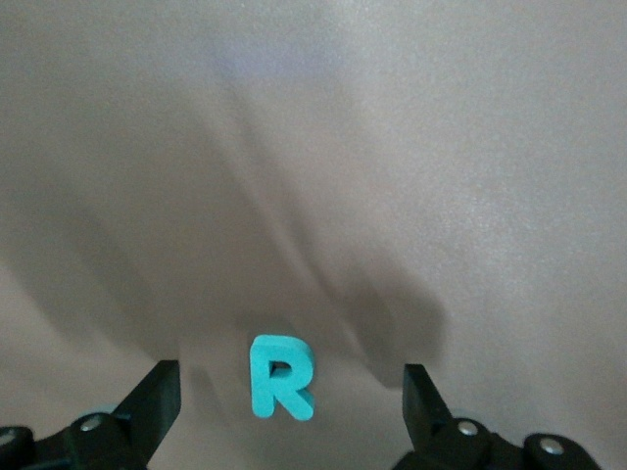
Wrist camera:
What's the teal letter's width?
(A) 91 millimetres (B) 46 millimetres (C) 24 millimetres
C
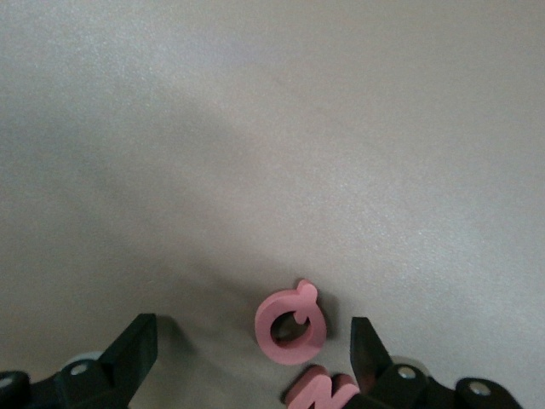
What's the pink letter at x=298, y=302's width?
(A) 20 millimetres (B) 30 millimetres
B
